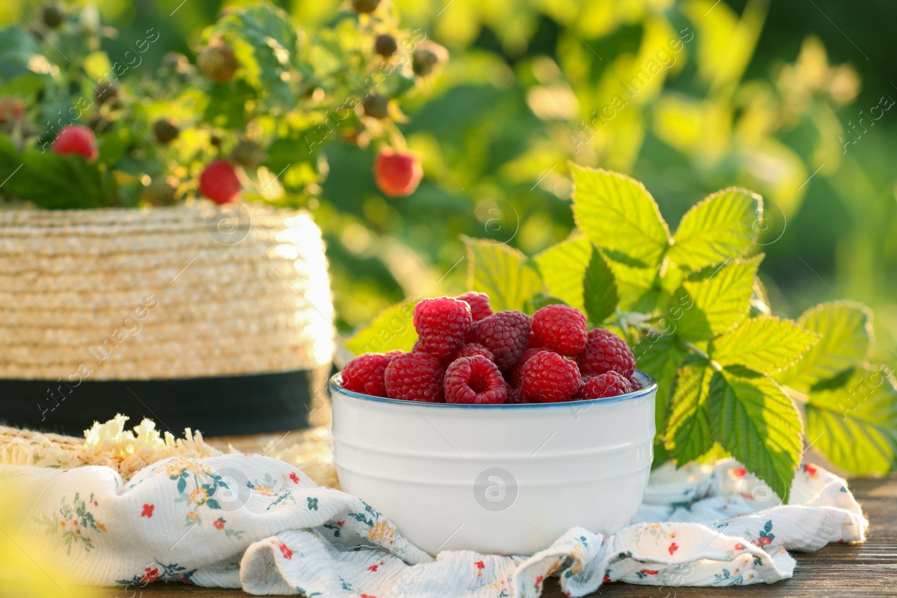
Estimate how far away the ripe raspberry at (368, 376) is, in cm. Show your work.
Edge pixels: (341, 385), (403, 352)
Real size ≈ 2.7 cm
Apparent size = sqrt((403 - 341)^2 + (385 - 352)^2) = 70 px
Focal length ≈ 2670 px
Depth = focal length * real size / apparent size = 2670 * 2.7 / 70 = 103.0 cm
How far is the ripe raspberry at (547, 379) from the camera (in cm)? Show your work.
Edge pixels: (521, 376), (580, 376)
Real size ≈ 2.2 cm
Apparent size = 580 - 521 = 59 px
Depth = focal length * real size / apparent size = 2670 * 2.2 / 59 = 99.6 cm
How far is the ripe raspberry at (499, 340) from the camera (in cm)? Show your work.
Edge pixels: (475, 322), (514, 365)
Real size ≈ 2.3 cm
Apparent size = sqrt((514 - 475)^2 + (365 - 322)^2) = 58 px
Depth = focal length * real size / apparent size = 2670 * 2.3 / 58 = 105.9 cm
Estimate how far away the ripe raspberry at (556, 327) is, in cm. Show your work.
Edge pixels: (531, 329), (587, 329)
Real size ≈ 2.1 cm
Apparent size = 587 - 531 = 56 px
Depth = focal length * real size / apparent size = 2670 * 2.1 / 56 = 100.1 cm
